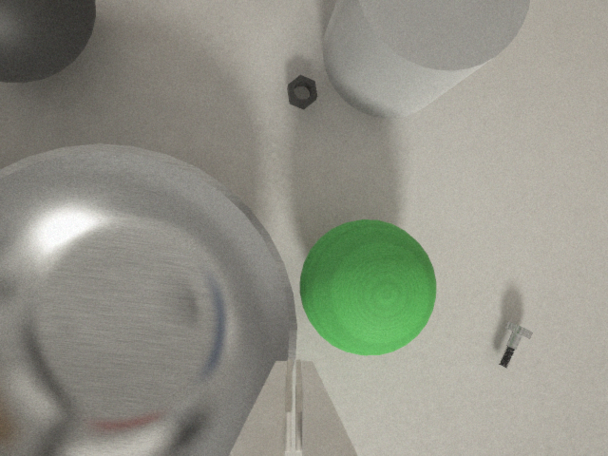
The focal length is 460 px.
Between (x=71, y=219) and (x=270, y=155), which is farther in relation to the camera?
(x=270, y=155)

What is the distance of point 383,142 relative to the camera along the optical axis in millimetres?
226

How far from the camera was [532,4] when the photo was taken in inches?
9.31

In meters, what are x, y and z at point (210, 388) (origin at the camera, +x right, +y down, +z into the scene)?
(-0.042, 0.071, 0.206)

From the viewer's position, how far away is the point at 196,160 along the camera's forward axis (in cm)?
21.6

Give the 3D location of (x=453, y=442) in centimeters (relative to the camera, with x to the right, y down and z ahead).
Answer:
(7.4, 10.6, 22.9)

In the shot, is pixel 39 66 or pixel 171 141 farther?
pixel 171 141

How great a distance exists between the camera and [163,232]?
0.207 meters

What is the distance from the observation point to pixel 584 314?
238mm

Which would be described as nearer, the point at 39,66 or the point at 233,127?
the point at 39,66

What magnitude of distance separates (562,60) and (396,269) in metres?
0.158

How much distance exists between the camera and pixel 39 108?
20.8 centimetres

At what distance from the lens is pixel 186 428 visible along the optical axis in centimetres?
20.0

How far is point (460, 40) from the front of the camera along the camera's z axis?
0.160m

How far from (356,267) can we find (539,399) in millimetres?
140

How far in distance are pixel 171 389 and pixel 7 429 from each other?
64mm

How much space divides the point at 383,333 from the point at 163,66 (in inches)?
6.08
